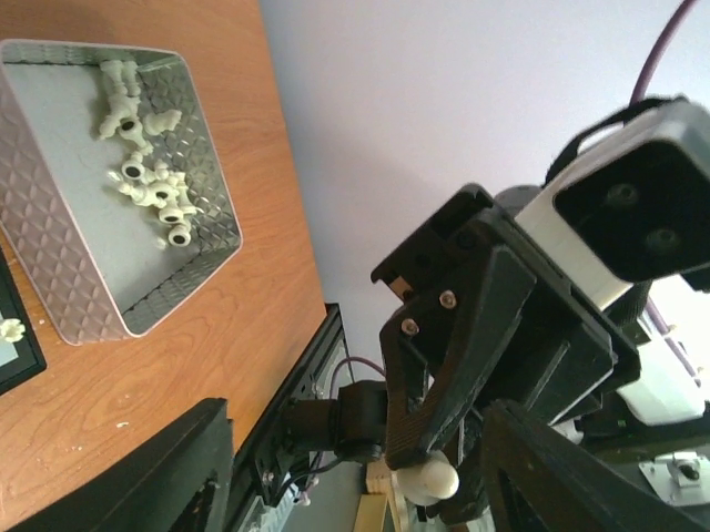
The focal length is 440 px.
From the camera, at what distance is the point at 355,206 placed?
0.777m

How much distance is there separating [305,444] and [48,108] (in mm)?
425

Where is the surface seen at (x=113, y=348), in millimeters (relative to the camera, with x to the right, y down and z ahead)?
(-170, 58, 307)

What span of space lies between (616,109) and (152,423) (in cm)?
73.2

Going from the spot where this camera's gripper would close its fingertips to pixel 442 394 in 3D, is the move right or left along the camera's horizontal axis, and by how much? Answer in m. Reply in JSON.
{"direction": "right", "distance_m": 0.024}

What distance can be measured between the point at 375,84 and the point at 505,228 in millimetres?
626

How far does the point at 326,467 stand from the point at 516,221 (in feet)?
1.670

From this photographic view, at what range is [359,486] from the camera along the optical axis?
83.1cm

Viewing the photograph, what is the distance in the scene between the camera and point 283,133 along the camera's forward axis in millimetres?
686

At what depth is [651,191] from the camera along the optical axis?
4.89 inches

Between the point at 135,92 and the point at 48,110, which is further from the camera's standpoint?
the point at 135,92

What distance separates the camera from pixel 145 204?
1.115 ft

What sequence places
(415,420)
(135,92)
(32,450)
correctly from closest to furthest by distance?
1. (415,420)
2. (32,450)
3. (135,92)

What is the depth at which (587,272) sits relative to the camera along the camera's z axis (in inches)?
6.37

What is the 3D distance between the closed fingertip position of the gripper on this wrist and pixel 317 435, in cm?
45.3

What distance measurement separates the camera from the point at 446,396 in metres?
0.121

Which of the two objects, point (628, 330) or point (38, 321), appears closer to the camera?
point (38, 321)

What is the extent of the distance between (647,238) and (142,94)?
378 mm

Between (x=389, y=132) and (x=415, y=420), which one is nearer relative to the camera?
(x=415, y=420)

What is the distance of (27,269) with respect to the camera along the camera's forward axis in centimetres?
25.0

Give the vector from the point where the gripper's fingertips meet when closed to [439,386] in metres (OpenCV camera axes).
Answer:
(0.024, 0.000, 0.030)

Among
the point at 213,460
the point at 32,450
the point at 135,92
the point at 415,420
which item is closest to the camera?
the point at 213,460

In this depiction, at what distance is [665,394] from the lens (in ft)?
1.188

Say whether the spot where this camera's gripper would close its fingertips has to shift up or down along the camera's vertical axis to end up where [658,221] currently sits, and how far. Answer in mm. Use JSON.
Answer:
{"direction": "up", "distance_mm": 49}

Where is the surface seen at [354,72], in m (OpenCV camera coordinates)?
(0.005, -0.323, 0.717)

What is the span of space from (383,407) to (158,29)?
45.5cm

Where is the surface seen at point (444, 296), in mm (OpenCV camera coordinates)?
(34, 11, 161)
